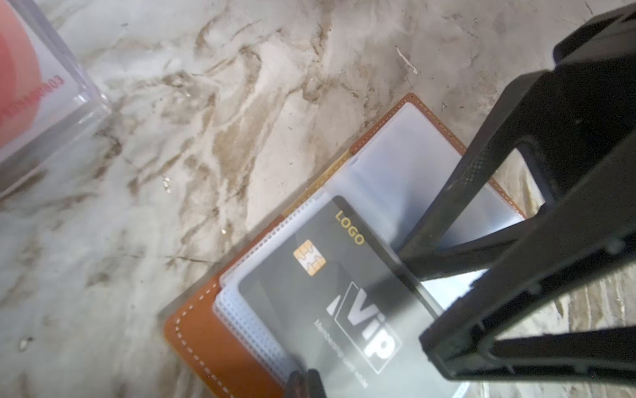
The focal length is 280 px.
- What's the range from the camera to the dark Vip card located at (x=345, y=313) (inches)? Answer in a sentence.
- The depth is 4.0 inches.
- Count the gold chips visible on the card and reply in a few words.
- one gold chip
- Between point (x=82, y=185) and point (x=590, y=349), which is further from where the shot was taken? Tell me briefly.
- Point (x=82, y=185).
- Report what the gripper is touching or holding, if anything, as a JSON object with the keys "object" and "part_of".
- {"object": "clear plastic sleeve", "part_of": "brown card holder"}
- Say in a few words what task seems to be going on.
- handling a card in a card holder
